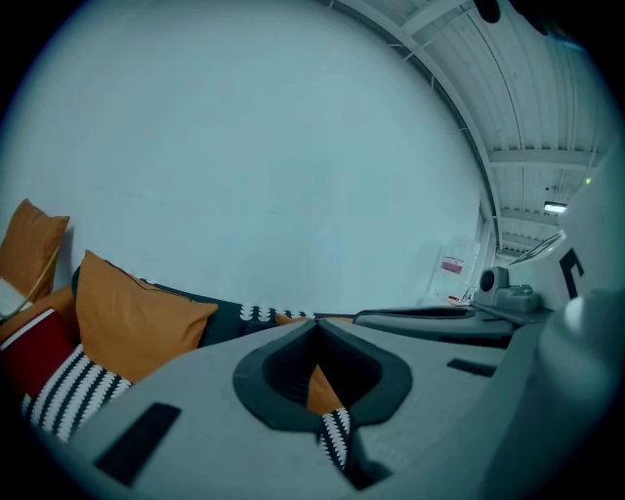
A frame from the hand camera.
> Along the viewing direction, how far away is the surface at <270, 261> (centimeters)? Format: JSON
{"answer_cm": 53.0}
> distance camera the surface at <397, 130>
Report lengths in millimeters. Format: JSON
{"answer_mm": 632}
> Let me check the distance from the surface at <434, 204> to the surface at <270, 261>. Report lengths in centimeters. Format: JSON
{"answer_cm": 110.3}
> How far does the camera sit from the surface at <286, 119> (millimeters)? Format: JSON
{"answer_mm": 448}
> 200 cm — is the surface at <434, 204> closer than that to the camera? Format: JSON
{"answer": true}
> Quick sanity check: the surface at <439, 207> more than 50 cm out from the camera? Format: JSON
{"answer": true}
